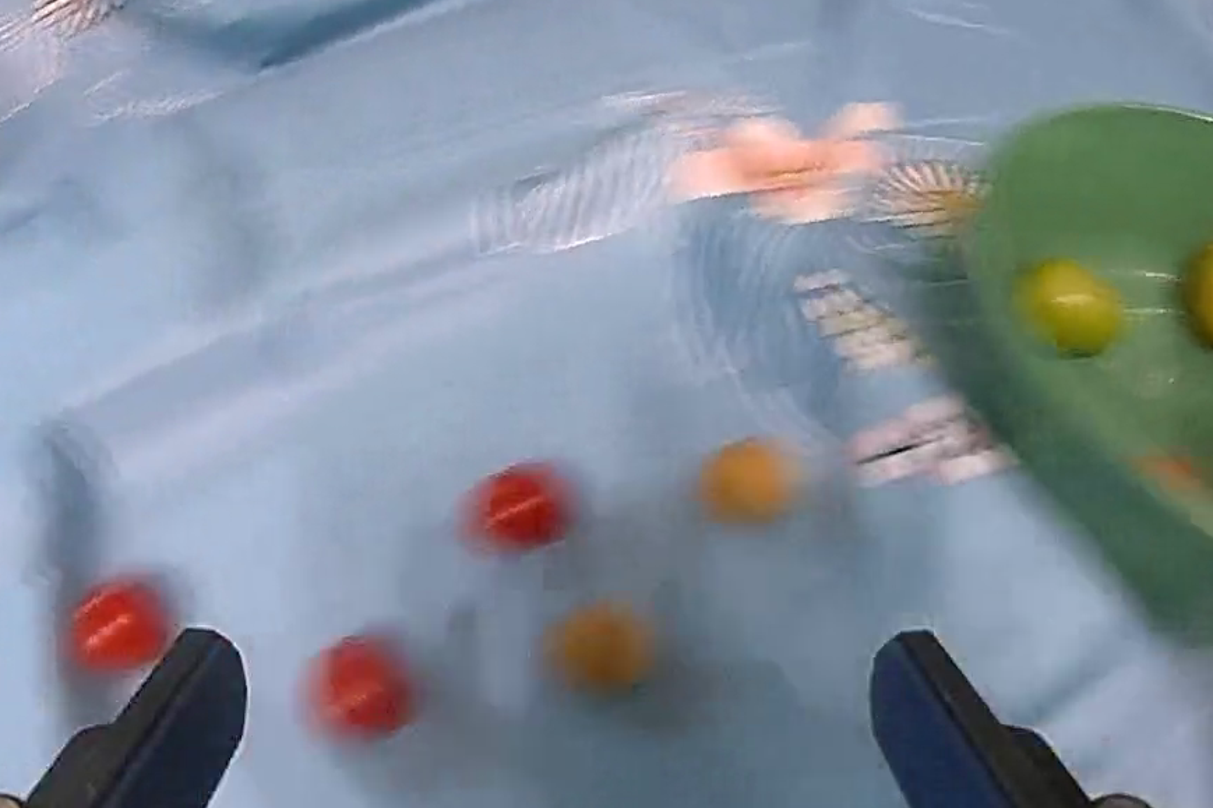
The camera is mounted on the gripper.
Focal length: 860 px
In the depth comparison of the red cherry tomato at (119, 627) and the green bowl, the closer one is the red cherry tomato.
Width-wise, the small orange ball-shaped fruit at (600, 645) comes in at 2.9 cm.
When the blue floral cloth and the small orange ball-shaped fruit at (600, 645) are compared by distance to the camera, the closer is the small orange ball-shaped fruit.
